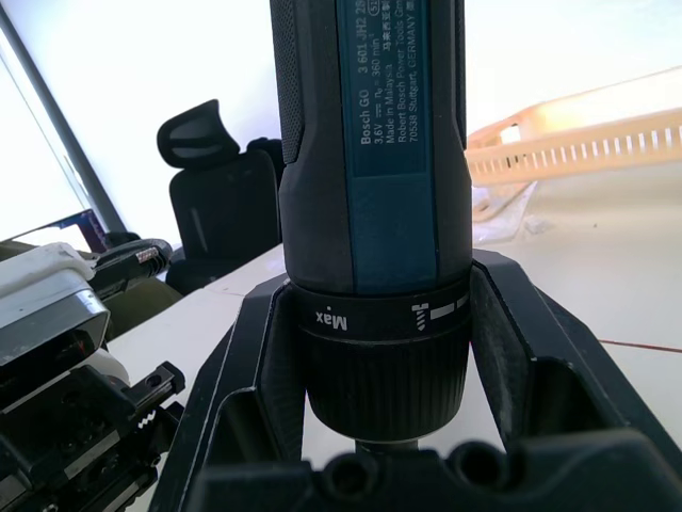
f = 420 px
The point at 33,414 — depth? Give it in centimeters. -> 12.4
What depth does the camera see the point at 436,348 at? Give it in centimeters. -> 7.8
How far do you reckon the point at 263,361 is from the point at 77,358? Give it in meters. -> 0.091
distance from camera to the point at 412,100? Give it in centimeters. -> 6.6
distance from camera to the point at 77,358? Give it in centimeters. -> 12.4
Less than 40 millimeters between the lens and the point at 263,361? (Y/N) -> N
